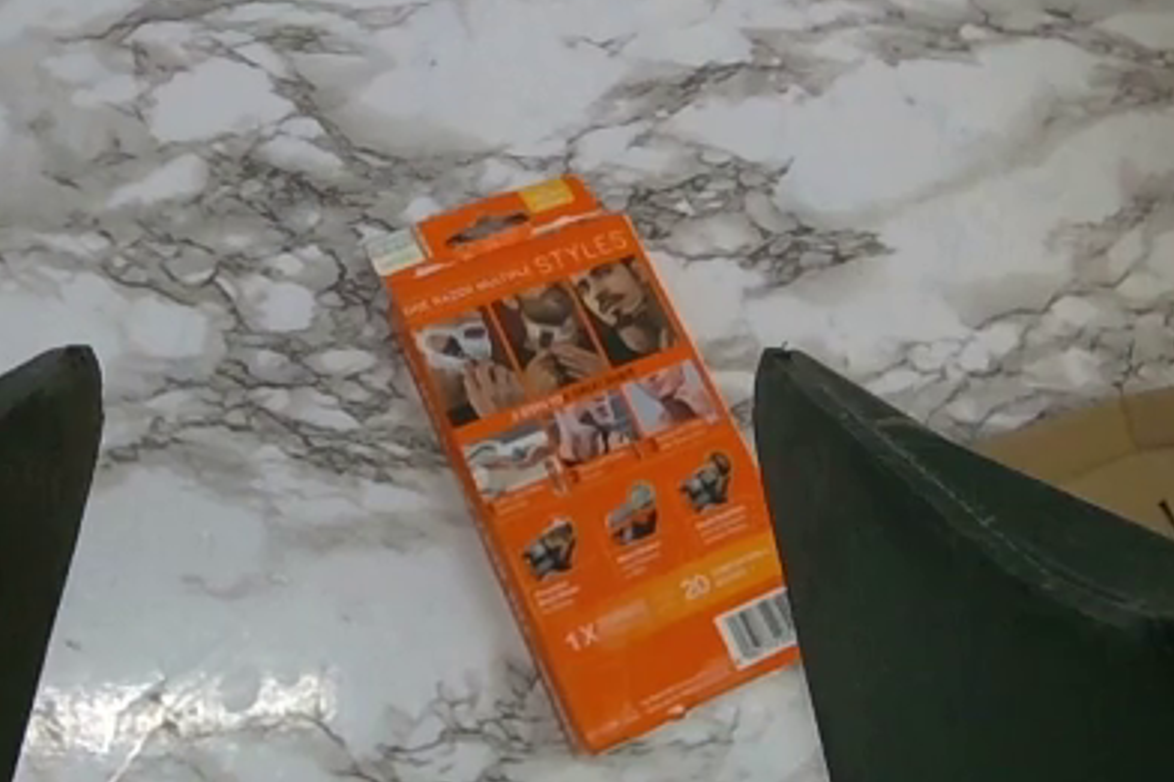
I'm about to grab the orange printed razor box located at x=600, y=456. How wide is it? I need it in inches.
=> 3.9
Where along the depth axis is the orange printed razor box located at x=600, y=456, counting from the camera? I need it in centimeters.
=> 41.5
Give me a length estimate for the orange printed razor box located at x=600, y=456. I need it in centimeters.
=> 20.1
